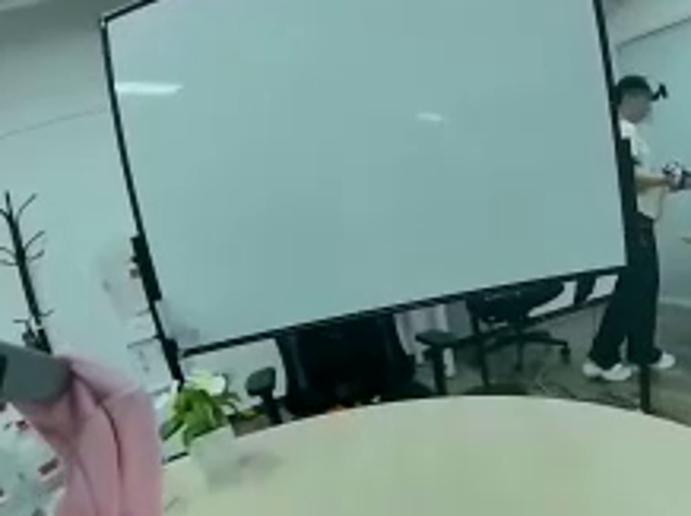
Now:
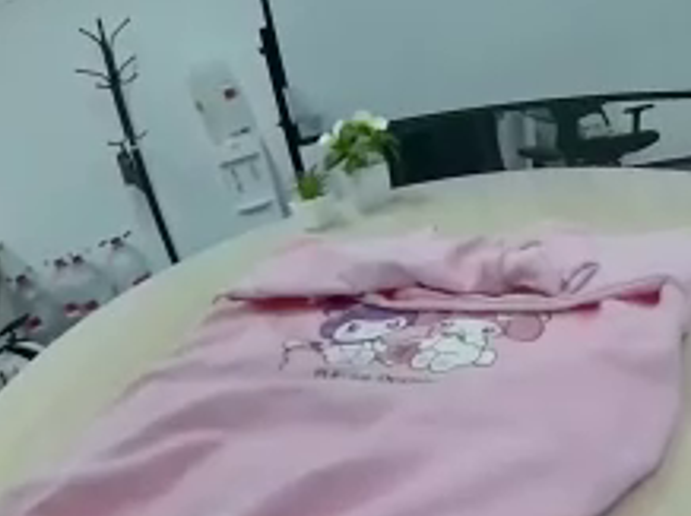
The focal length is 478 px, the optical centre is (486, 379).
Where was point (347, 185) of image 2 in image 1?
[191, 451]
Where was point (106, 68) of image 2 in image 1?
[12, 243]
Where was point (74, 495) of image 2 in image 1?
out of view
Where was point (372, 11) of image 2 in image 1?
[242, 217]
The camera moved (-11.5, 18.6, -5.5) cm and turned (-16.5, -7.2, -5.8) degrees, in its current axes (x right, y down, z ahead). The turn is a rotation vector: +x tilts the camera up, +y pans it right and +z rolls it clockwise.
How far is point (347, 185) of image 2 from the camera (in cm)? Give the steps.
Same point in image 1: (191, 451)
Lens distortion: too large to triangulate
Depth ~ 68.4 cm
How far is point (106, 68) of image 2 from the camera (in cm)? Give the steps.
Same point in image 1: (12, 243)
Lens distortion: too large to triangulate
Depth ~ 197.5 cm
